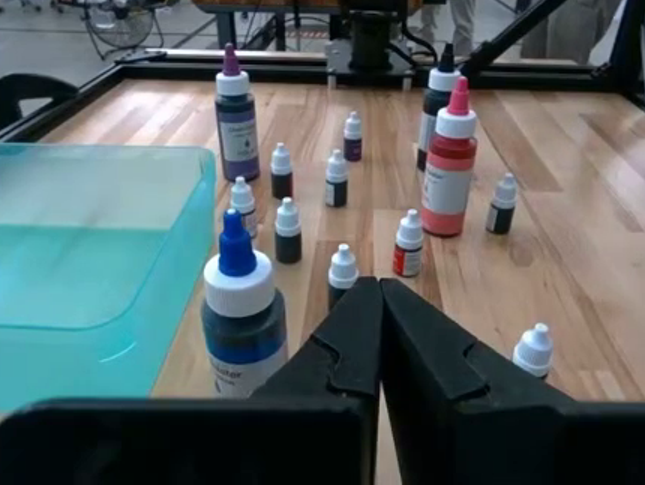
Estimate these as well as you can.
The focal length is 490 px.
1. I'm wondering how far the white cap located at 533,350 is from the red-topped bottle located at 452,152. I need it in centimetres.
15.8
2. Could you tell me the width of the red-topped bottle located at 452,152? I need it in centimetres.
3.1
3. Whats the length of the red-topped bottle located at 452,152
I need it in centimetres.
11.8
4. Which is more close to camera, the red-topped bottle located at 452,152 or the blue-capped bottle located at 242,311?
blue-capped bottle
